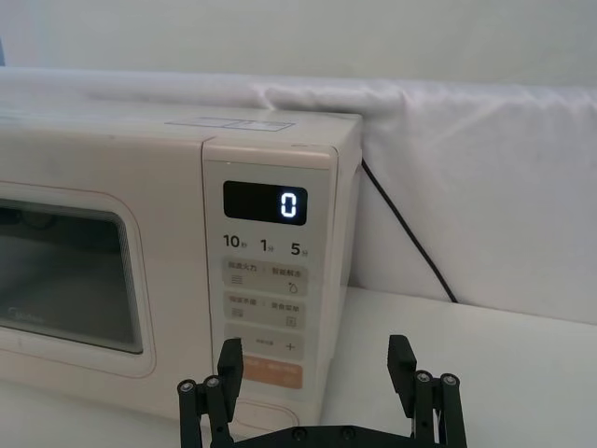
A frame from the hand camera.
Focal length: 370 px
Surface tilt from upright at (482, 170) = 1°
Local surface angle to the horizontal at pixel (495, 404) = 0°
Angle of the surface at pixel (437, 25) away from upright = 1°
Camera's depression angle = 21°
